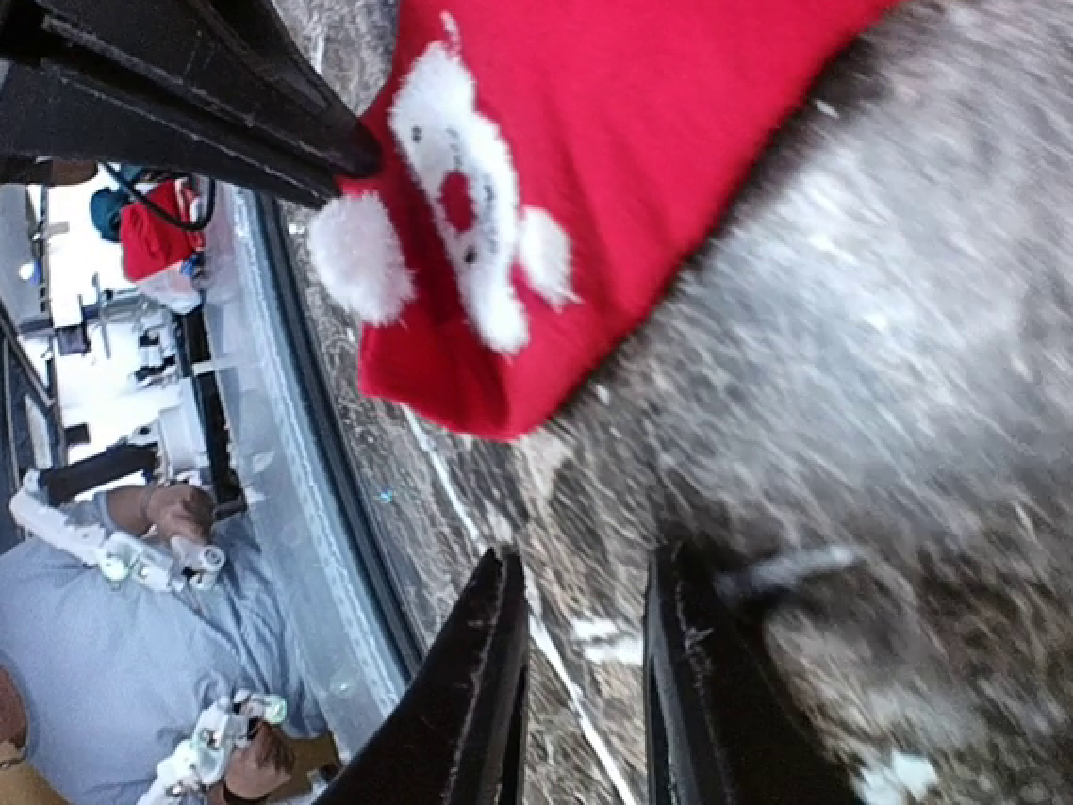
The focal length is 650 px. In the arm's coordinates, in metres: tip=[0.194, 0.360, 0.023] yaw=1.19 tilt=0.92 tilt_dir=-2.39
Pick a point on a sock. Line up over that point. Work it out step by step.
Sock: pixel (643, 108)
Going straight down, the gripper lands at: (675, 544)
Gap right in the picture ≈ 0.000 m
Gap up in the picture ≈ 0.058 m
Picture right, in the arm's axes = (cos(yaw), sin(yaw)) = (cos(1.19), sin(1.19)) = (0.372, 0.928)
Picture up, in the arm's axes = (-sin(yaw), cos(yaw)) = (-0.928, 0.372)
Move = gap right * picture right + gap up * picture up = 0.000 * (0.372, 0.928) + 0.058 * (-0.928, 0.372) = (-0.054, 0.022) m
Goal = tip + move = (0.194, 0.360) + (-0.054, 0.022) = (0.140, 0.382) m
Length of the move = sqrt((-0.054)^2 + 0.022^2) = 0.058 m
Lined up before the move (within 0.02 m)? 0.058 >= 0.02, so no
